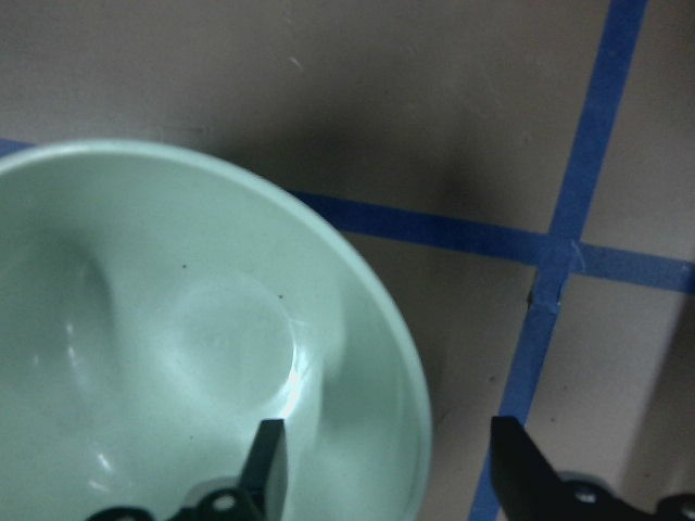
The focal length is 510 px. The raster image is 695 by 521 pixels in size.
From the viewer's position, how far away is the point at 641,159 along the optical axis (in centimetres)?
15.0

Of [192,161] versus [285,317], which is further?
[285,317]

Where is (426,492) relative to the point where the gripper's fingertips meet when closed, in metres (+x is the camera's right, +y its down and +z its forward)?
(0.016, 0.027, 0.024)

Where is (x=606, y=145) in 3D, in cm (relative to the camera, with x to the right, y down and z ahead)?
(7.6, -3.4, 15.0)

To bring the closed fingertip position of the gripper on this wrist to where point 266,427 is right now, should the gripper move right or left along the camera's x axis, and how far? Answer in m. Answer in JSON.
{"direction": "left", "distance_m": 0.036}

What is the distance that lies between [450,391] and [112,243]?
0.12m

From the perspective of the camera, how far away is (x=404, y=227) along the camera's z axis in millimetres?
160

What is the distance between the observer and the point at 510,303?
0.16 meters

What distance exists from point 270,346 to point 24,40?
0.402 feet

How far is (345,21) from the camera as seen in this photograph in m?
0.15

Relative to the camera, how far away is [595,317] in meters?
0.16

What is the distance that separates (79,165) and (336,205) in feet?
0.24

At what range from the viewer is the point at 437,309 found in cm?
16.6

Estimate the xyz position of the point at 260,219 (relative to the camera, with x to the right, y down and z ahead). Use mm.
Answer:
(-27, -12, 149)

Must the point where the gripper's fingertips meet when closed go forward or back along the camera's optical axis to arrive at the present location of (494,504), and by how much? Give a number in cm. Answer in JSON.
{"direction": "forward", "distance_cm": 2.3}

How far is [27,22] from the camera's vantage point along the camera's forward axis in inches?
6.02

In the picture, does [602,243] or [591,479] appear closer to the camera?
[602,243]

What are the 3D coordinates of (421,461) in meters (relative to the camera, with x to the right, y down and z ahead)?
(0.019, 0.054, 0.136)

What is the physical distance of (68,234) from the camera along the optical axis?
0.15 metres

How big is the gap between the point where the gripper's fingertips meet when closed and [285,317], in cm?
5.1

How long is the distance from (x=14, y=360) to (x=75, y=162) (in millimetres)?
65

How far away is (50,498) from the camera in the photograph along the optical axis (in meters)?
0.15

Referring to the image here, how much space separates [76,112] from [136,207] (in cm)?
4.1

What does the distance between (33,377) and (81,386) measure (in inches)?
0.58

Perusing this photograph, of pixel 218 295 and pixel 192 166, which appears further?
pixel 218 295
